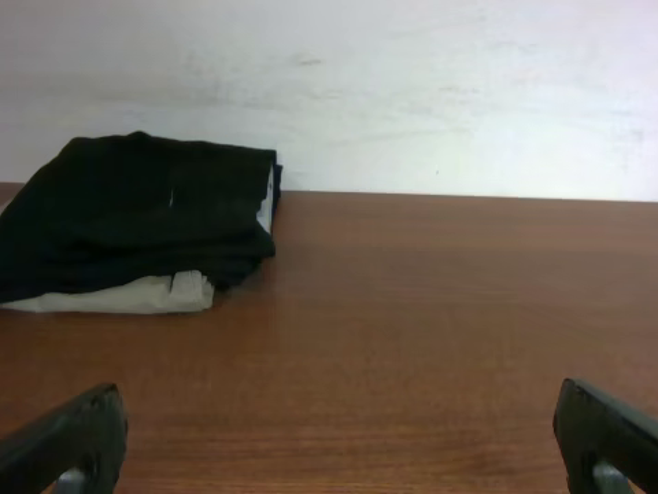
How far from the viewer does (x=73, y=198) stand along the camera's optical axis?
0.447 metres

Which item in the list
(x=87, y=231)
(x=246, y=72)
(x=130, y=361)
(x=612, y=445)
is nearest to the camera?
(x=612, y=445)

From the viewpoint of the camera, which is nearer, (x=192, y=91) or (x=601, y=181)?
(x=192, y=91)

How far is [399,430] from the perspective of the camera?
0.947 feet

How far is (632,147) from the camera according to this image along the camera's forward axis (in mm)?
584

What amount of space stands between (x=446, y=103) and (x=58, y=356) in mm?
494

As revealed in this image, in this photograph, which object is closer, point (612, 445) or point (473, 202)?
point (612, 445)

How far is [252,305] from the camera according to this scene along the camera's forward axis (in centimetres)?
40.0

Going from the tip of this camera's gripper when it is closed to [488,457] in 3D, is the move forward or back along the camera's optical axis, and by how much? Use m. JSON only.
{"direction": "forward", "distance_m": 0.176}

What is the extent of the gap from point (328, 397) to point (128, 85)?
461 millimetres

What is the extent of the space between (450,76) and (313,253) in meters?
0.282

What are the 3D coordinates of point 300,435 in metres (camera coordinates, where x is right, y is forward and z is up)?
(-0.018, 0.283, -0.120)

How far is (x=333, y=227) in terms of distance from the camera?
0.533 metres

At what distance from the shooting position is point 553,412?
30.2cm

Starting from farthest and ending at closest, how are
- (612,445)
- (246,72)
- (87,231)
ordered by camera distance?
(246,72) → (87,231) → (612,445)

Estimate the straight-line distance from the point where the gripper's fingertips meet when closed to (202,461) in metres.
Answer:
0.210

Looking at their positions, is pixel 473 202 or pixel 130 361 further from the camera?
pixel 473 202

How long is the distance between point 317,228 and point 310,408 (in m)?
0.262

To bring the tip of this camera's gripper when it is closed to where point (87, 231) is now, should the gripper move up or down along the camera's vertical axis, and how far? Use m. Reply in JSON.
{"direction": "up", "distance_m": 0.048}

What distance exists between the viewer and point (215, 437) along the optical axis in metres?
0.281

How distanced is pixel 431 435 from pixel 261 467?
109 millimetres

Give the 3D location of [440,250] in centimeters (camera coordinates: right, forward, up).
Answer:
(12.4, 49.0, -0.4)

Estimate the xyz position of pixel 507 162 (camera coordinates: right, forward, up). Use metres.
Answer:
(0.244, 0.598, 0.115)

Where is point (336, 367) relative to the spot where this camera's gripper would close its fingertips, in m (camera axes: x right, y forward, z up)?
(0.004, 0.242, -0.057)

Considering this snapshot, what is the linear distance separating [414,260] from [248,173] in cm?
22.2

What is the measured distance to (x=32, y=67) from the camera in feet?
1.791

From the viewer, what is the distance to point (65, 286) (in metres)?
0.375
